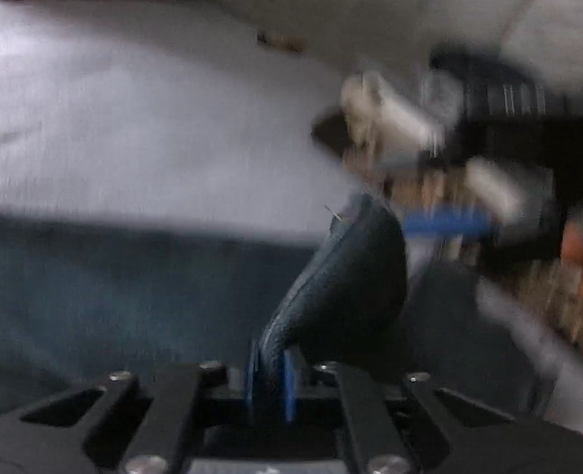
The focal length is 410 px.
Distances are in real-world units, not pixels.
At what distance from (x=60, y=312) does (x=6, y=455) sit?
0.139 m

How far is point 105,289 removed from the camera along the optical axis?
0.196 meters

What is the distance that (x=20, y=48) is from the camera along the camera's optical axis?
368mm

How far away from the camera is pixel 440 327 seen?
0.841 feet

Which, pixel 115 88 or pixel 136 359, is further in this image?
pixel 115 88

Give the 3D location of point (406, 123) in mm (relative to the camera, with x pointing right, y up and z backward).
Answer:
(104, 102, -350)

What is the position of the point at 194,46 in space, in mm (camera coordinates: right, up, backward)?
(-136, 275, -537)

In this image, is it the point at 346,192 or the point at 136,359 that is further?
the point at 346,192

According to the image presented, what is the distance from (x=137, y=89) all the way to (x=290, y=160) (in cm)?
17.2

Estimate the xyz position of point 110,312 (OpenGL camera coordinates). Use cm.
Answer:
(-8.9, -3.7, -18.7)

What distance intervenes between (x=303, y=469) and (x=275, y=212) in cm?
25.5

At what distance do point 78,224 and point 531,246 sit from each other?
0.263 meters

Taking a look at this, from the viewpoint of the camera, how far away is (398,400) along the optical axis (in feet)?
0.289

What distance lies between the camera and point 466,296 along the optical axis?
286mm

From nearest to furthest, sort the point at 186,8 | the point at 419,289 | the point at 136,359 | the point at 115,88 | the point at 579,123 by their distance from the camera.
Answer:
the point at 579,123 < the point at 136,359 < the point at 419,289 < the point at 115,88 < the point at 186,8

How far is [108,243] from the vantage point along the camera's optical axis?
218 mm

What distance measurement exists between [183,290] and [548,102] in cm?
20.0

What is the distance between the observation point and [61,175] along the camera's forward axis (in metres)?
0.248

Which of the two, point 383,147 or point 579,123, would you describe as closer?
point 579,123

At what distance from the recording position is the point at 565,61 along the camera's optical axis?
46.0cm

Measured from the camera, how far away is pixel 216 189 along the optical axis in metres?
0.301

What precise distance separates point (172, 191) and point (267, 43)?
47.8cm

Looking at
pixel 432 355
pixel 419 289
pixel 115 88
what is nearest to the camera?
pixel 432 355
